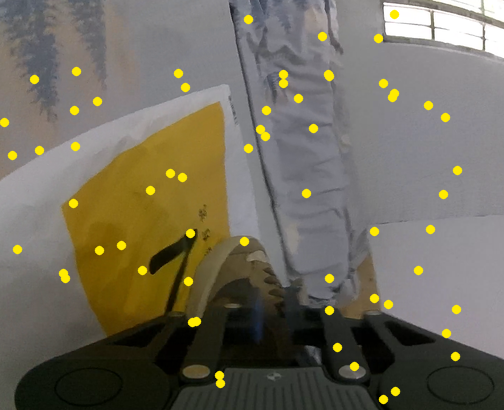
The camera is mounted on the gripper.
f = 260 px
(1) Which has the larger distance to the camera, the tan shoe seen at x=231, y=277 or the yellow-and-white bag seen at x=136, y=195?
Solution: the tan shoe
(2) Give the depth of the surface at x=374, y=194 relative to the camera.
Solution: around 58.2 in
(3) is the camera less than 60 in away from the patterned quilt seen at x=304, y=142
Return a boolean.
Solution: true
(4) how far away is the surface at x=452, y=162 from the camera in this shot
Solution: around 48.8 in
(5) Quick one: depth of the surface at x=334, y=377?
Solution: around 2.1 in
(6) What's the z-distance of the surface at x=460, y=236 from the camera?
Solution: around 53.2 in
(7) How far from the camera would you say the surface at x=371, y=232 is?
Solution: around 62.0 in
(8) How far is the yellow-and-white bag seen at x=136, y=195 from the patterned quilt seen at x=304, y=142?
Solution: around 27.6 in
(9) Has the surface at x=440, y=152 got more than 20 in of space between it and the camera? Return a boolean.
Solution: true
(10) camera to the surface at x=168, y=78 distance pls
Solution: around 7.4 in
